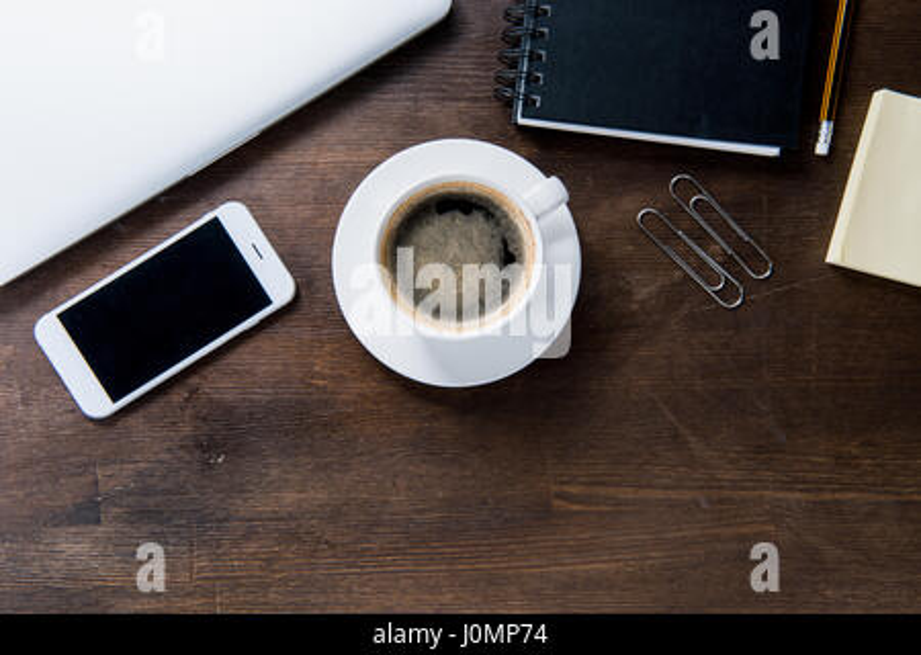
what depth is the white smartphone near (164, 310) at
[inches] 24.1 in
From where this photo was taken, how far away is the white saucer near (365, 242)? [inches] 23.5 in
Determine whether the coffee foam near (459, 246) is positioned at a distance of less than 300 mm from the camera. no
